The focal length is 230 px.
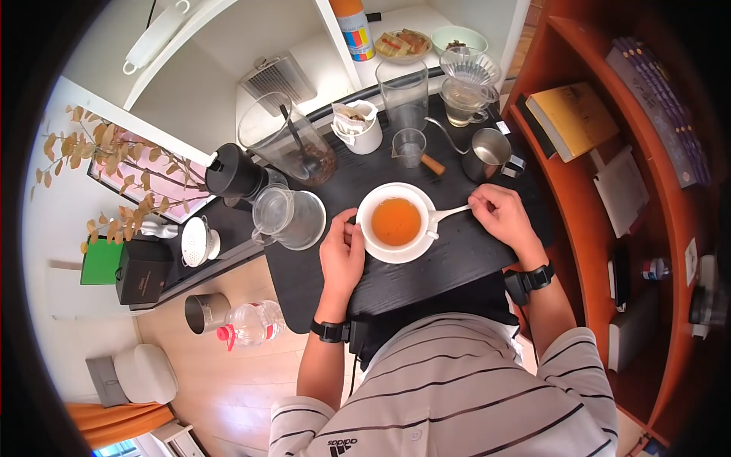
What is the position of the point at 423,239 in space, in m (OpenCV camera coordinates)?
(0.076, 0.005, 0.401)

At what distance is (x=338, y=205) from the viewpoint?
46.6 cm

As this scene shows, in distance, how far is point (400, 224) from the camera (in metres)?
0.395

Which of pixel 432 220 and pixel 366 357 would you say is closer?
pixel 432 220

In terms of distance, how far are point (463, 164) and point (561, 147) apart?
0.262 meters

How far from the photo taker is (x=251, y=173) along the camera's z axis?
14.10 inches

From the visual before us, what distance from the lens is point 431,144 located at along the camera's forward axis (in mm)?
441

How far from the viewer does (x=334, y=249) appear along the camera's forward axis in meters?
0.371

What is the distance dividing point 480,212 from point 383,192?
6.48 inches

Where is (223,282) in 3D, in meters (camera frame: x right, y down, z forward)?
(-1.060, 0.312, 1.311)

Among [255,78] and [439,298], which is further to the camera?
[439,298]

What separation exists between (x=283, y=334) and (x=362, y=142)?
1080 millimetres

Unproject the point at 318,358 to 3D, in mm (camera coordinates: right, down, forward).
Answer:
(-106, 210, 356)

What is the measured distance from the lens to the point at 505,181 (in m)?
0.637

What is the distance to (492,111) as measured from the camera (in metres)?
0.422

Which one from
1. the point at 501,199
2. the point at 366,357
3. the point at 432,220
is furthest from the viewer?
the point at 366,357

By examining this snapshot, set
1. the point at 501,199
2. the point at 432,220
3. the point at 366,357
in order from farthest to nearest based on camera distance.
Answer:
the point at 366,357 → the point at 432,220 → the point at 501,199

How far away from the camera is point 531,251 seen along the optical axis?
1.104 feet

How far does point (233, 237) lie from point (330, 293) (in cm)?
82.6

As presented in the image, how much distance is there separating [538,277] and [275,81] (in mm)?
630

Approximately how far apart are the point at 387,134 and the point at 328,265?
289mm

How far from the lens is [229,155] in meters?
0.310
